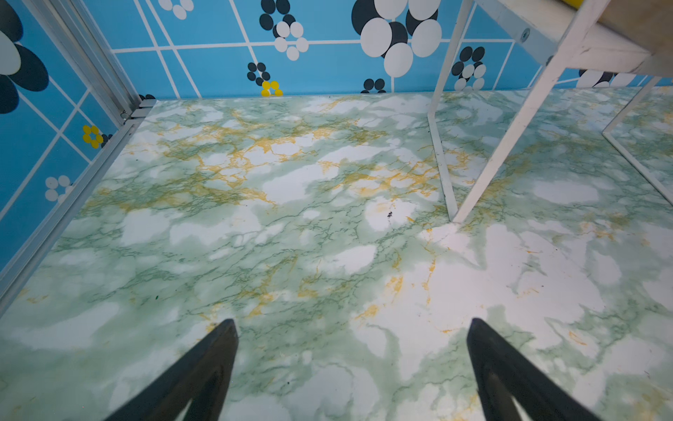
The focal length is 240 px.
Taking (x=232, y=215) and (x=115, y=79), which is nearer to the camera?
(x=232, y=215)

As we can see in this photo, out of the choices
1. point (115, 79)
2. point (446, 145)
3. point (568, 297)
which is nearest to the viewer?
point (568, 297)

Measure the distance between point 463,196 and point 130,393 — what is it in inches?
12.97

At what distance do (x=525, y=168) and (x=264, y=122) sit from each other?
374 millimetres

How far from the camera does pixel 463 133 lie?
1.190 feet

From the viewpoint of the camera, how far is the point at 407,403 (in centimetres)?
15.9

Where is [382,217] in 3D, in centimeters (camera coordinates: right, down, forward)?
(3.4, 2.2, 25.5)

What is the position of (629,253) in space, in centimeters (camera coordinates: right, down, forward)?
(28.6, 5.7, 24.1)

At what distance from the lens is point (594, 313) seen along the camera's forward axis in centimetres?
20.1

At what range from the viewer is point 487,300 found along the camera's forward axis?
20.5cm

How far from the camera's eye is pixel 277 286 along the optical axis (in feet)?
0.668

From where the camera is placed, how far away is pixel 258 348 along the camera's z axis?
0.174 m

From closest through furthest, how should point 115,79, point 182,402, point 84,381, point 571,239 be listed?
point 182,402 < point 84,381 < point 571,239 < point 115,79

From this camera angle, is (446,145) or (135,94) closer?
(446,145)

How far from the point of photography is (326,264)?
218mm

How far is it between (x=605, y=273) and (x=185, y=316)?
377 mm

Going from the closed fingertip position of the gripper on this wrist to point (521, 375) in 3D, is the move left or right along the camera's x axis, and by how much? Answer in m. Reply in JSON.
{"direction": "right", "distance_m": 0.049}

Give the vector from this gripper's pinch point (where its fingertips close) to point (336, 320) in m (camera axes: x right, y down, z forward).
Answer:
(-0.011, 0.043, 0.094)

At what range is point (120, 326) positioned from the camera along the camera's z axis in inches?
7.04

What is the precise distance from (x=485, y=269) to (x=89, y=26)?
58.3cm

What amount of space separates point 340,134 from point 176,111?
0.843 ft

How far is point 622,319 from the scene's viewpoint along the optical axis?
0.654 feet

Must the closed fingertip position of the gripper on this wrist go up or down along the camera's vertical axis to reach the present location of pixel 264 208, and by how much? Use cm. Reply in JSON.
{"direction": "up", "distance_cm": 3.8}

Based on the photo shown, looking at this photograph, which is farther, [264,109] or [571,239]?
[264,109]

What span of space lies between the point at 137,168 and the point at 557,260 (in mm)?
474

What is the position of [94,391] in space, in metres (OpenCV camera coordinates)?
(-0.170, 0.120, 0.155)

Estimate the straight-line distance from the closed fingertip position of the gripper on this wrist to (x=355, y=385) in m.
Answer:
0.101
